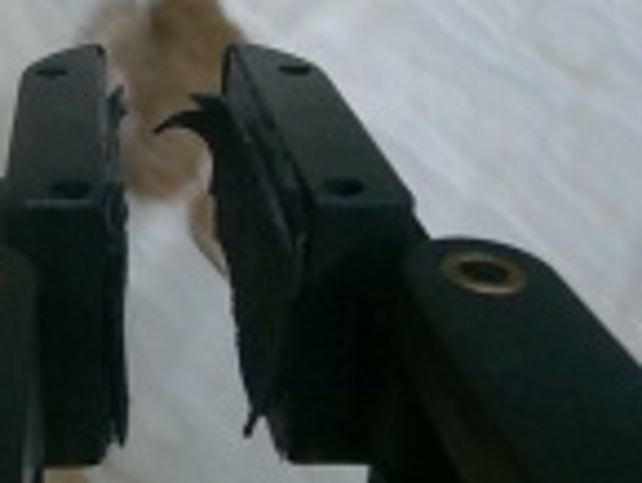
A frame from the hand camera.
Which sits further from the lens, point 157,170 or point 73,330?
Point 157,170
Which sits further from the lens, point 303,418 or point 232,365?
Point 232,365
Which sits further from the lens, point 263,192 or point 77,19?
Point 77,19
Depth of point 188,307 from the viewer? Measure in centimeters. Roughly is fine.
15 centimeters
